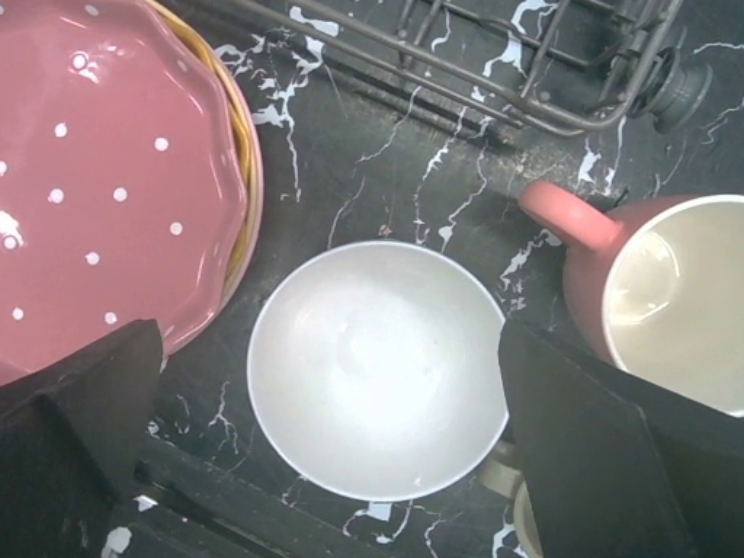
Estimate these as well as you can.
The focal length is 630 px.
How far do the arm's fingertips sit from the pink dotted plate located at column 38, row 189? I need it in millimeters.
209 mm
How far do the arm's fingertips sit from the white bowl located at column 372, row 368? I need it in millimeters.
135 mm
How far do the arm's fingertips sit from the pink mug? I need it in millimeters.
230 mm
